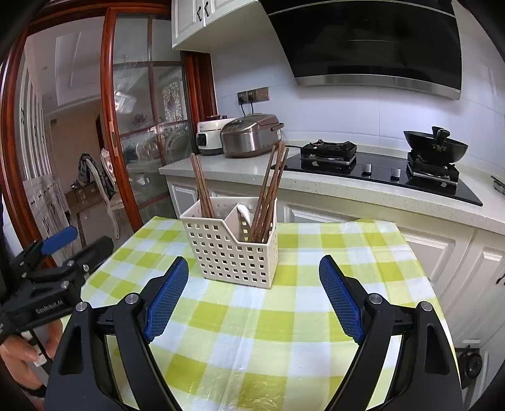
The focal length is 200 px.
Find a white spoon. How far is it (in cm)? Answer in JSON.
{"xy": [245, 212], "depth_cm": 34.3}
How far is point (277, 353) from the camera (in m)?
0.22
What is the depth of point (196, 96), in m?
1.30
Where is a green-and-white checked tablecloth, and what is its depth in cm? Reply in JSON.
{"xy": [284, 319], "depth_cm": 27.2}
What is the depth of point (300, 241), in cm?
45.6
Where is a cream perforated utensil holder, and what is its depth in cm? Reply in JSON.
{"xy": [232, 250], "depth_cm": 30.9}
